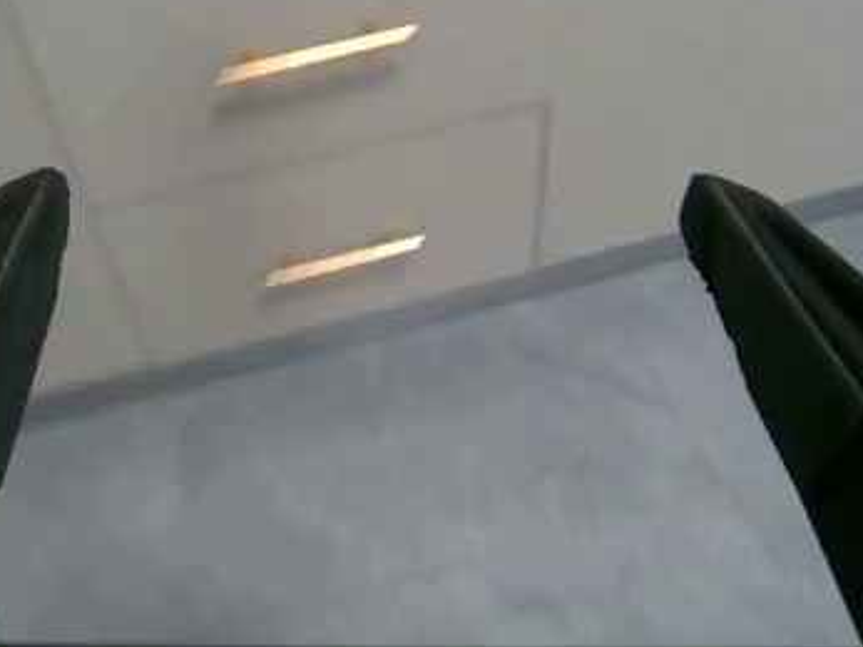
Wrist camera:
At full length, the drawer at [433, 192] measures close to 0.410m.
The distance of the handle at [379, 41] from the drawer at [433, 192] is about 0.192m.
